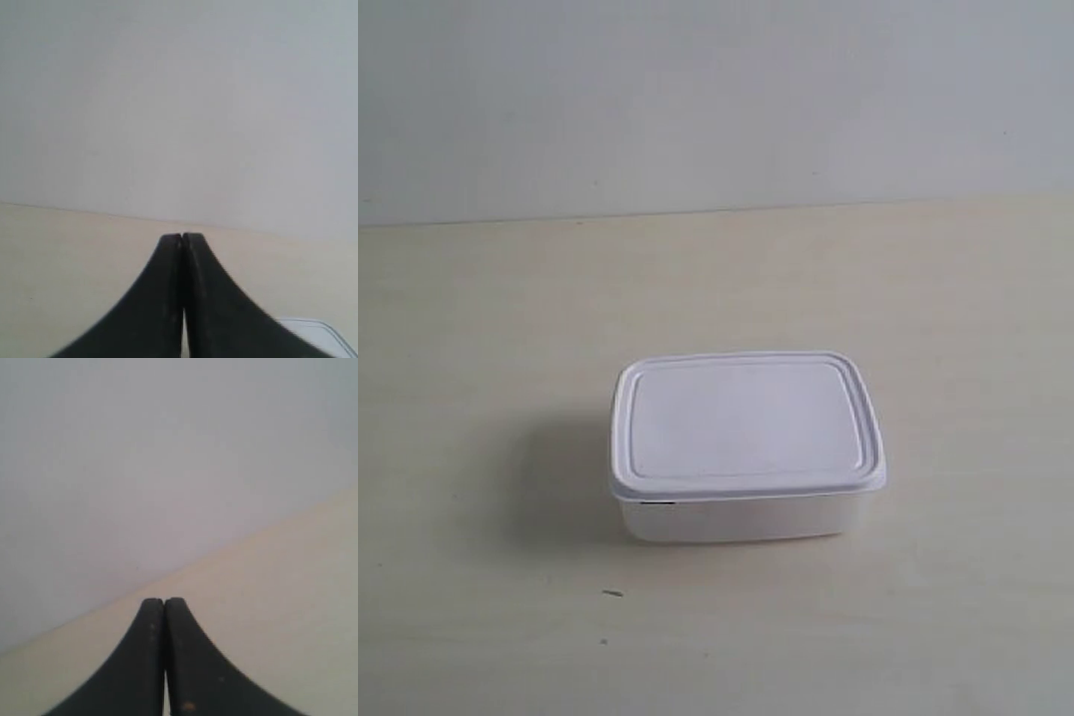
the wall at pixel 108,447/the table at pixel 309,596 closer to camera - The table
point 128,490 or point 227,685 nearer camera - Point 227,685
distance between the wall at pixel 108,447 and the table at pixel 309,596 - 0.359 m
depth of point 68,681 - 0.546 m
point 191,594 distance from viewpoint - 0.591 m
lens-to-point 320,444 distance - 0.621 m
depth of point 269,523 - 0.664 m
